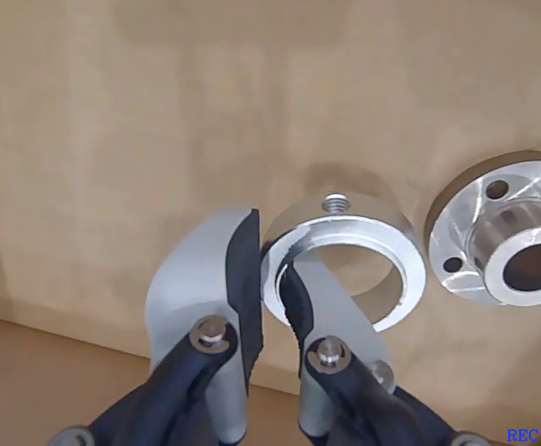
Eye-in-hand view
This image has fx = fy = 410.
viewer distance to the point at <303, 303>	11.1 centimetres
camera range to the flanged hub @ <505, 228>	11.8 centimetres
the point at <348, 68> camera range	12.1 centimetres
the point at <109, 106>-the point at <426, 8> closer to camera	the point at <426, 8>
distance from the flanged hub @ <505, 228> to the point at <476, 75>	4.6 centimetres
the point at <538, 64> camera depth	11.4 centimetres
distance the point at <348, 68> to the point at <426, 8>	2.6 centimetres
